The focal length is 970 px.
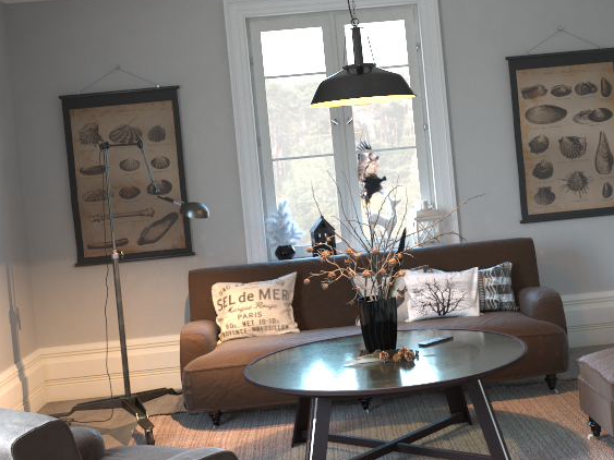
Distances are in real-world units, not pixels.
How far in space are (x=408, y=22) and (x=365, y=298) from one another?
2658mm

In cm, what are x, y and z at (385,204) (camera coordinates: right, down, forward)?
(54, -17, 657)

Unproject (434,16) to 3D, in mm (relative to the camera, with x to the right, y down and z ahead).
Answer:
(858, -1435, 6406)

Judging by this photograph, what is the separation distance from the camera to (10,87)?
21.1 feet

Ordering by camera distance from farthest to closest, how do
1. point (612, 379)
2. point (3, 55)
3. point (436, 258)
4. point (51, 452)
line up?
point (3, 55)
point (436, 258)
point (612, 379)
point (51, 452)

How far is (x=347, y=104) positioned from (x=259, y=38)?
2054 mm

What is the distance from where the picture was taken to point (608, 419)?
4.04 metres

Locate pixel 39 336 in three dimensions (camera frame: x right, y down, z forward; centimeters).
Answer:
(-177, 70, 659)

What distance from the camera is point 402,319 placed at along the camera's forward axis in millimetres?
5725

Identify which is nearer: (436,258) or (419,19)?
(436,258)

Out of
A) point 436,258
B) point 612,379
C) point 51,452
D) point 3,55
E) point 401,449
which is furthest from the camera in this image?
point 3,55

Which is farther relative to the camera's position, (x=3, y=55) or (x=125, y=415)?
(x=3, y=55)

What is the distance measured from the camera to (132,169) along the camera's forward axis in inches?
255

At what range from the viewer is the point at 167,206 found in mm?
6495

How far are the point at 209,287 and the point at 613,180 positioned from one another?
2.81 metres

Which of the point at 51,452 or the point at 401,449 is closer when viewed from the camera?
the point at 51,452

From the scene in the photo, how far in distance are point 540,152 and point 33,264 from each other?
3.48 meters

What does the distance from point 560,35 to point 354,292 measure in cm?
229

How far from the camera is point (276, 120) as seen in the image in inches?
257

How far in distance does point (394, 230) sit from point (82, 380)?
2.30 metres

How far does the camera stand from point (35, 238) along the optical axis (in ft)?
21.5

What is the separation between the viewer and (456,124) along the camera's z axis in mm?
6488

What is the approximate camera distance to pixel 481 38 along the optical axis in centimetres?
645
